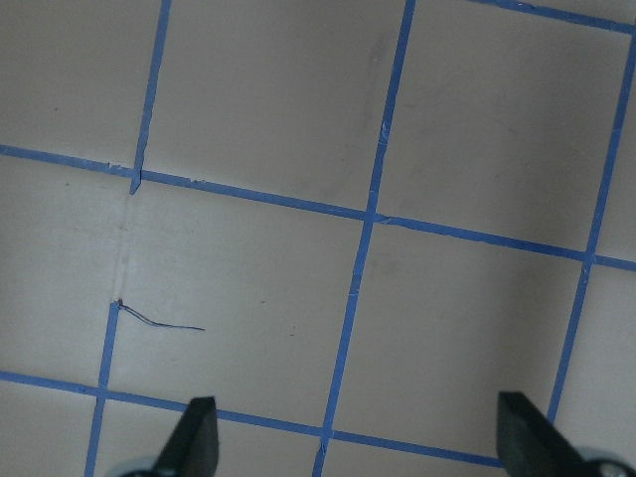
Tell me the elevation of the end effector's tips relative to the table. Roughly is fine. Roughly 33 centimeters
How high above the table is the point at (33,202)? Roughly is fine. Roughly 0 centimeters
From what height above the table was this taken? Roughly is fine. Roughly 49 centimeters
